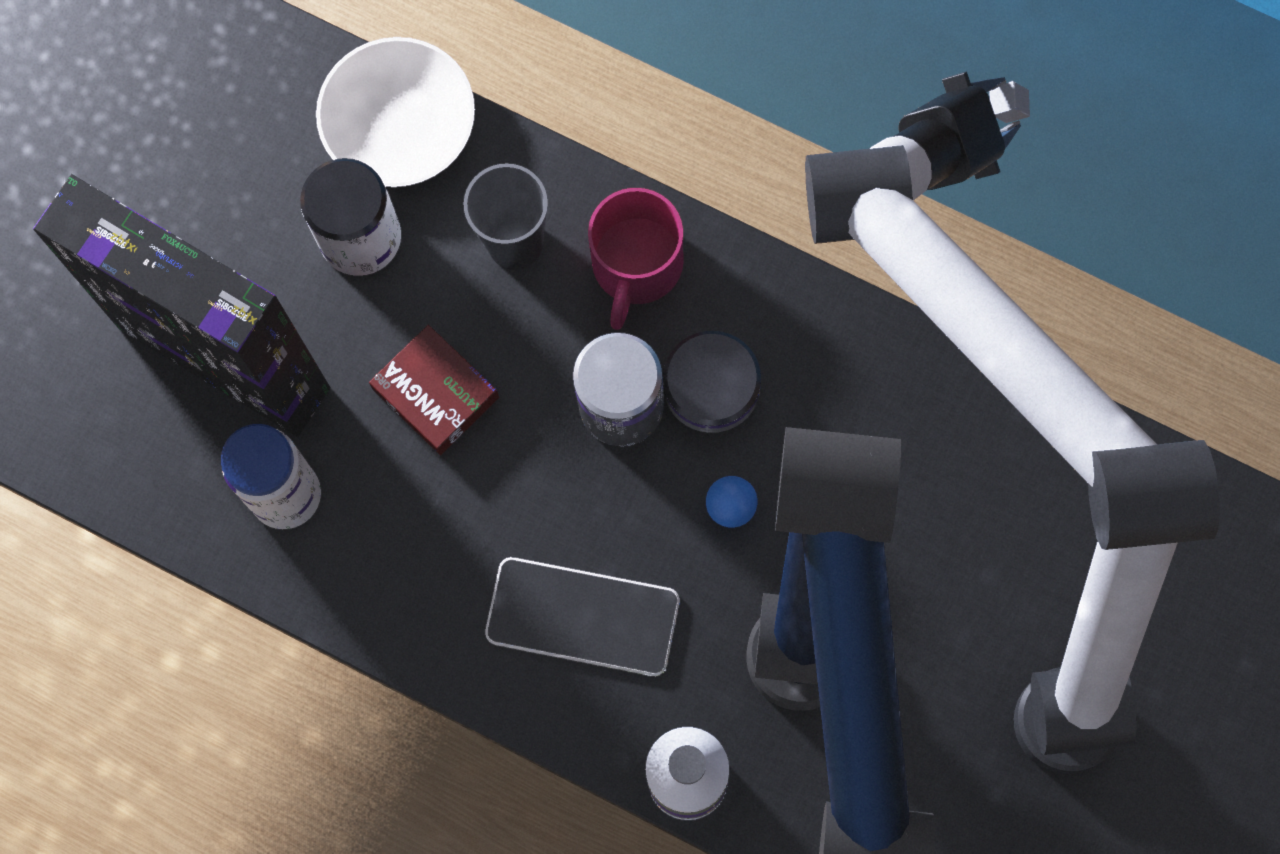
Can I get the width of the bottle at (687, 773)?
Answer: 0.2 ft
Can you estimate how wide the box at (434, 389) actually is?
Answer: 0.3 ft
